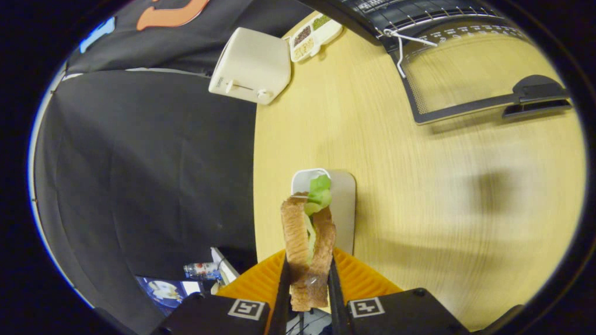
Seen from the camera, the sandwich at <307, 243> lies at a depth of 11.6 centimeters.
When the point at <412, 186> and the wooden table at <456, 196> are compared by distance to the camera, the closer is the wooden table at <456, 196>.
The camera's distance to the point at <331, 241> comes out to 11.8 centimeters.
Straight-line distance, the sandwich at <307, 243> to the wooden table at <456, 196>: 15.5 centimeters.
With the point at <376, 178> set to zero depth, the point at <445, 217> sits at -7.2 centimeters.
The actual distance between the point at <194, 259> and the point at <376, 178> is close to 93.1 centimeters.
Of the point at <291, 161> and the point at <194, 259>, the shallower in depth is the point at <291, 161>.
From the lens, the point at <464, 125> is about 13.2 centimeters away.
